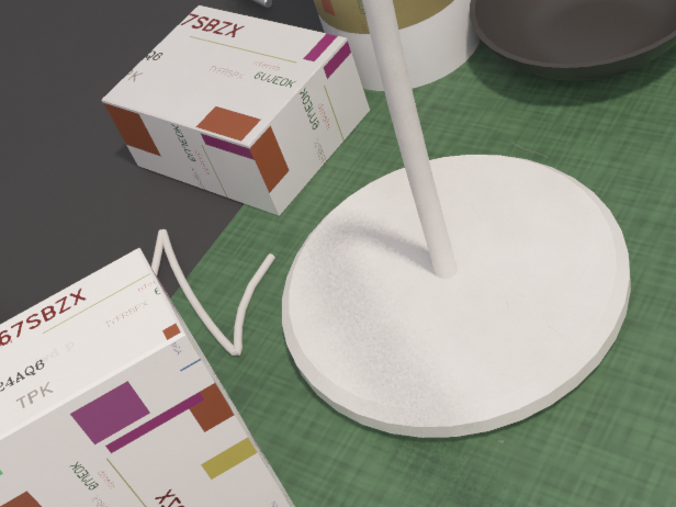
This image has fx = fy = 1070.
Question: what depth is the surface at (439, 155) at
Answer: 54.9 centimeters

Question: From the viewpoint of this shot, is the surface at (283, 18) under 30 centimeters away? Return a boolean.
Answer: false

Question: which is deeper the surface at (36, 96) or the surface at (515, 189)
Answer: the surface at (36, 96)

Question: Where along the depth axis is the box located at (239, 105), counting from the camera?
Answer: 53.6 centimeters

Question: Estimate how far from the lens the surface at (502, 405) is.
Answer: 42.1 centimeters

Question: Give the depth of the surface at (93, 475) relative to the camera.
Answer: 30.1 centimeters

